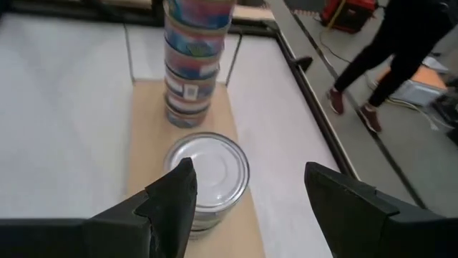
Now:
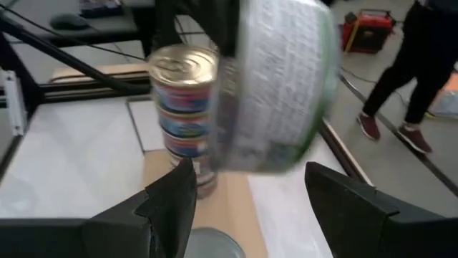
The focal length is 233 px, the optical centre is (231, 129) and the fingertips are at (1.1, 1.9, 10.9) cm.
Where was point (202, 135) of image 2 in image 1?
[209, 56]
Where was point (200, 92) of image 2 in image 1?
[221, 5]
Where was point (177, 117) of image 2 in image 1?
[189, 31]
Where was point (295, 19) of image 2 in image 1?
out of view
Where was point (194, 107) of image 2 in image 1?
[209, 24]
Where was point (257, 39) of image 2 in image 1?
out of view
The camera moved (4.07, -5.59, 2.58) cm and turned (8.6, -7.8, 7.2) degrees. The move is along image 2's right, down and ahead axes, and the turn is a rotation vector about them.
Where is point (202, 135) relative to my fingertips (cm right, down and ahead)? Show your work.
Match in image 1: (209, 56)
Lens distortion: small
Corrected for the turn = (209, 56) rotated by (-8.6, 7.8, -7.2) degrees = (234, 94)
Parallax in y = 94 - 135 = -41 px
Pixels from centre = 94 - 129 = -35 px
Depth = (focal length · move down - pixels from centre · move ahead) / parallax = (233 · (-5.59) - (-35) · 2.58) / (-41) = (-1302.47 - (-90.3)) / (-41) = -1212.17 / (-41) = 29.6 cm
Right of the camera = (x - centre x) · depth / focal length = (202 - 231) · 29.6 / 233 = -3.7 cm
Down from the camera = (y - centre y) · depth / focal length = (135 - 129) · 29.6 / 233 = 0.8 cm
From the fingertips = (right, down, depth) - fingertips = (-3.7, 0.8, 29.6) - (1.1, 1.9, 10.9) = (-4.8, -1.1, 18.7) cm
Would the fingertips close on that exact spot? no
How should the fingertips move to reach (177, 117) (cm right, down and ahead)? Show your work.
Match in image 1: (189, 31)
Lens distortion: small
Corrected for the turn = (189, 31) rotated by (-8.6, 7.8, -7.2) degrees = (213, 75)
Parallax in y = 75 - 117 = -42 px
Pixels from centre = 75 - 129 = -54 px
Depth = (focal length · move down - pixels from centre · move ahead) / parallax = (233 · (-5.59) - (-54) · 2.58) / (-42) = (-1302.47 - (-139.32)) / (-42) = -1163.15 / (-42) = 27.7 cm
Right of the camera = (x - centre x) · depth / focal length = (177 - 231) · 27.7 / 233 = -6.4 cm
Down from the camera = (y - centre y) · depth / focal length = (117 - 129) · 27.7 / 233 = -1.4 cm
From the fingertips = (right, down, depth) - fingertips = (-6.4, -1.4, 27.7) - (1.1, 1.9, 10.9) = (-7.5, -3.3, 16.8) cm
Would the fingertips close on that exact spot? no
